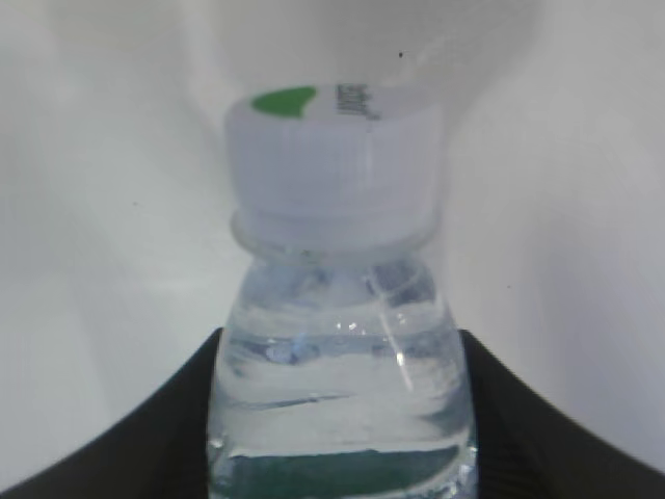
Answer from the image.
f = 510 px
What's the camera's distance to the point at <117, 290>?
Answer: 0.190 m
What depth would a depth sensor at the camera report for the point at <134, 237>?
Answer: 0.183 m
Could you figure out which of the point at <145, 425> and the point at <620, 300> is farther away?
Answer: The point at <620, 300>
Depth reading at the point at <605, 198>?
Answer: 0.189 m
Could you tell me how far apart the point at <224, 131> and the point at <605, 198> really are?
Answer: 0.139 m
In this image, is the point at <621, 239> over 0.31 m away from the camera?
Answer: No
